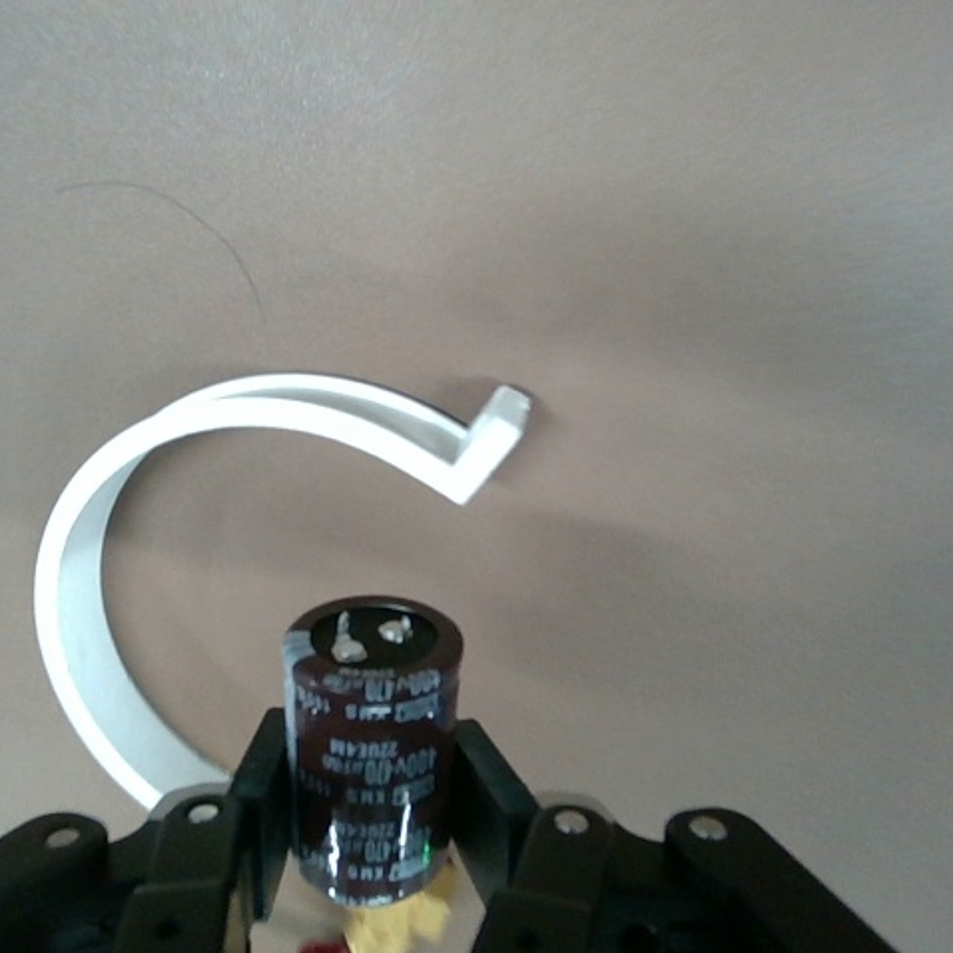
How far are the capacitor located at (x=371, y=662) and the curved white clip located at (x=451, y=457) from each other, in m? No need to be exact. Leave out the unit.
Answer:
0.08
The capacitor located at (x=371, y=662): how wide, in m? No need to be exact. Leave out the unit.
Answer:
0.03
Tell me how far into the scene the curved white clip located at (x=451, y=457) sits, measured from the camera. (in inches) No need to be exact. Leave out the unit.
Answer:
8
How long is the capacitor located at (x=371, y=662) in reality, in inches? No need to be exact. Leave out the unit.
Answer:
2
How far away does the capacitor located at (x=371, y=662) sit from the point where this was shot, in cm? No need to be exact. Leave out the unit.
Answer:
12
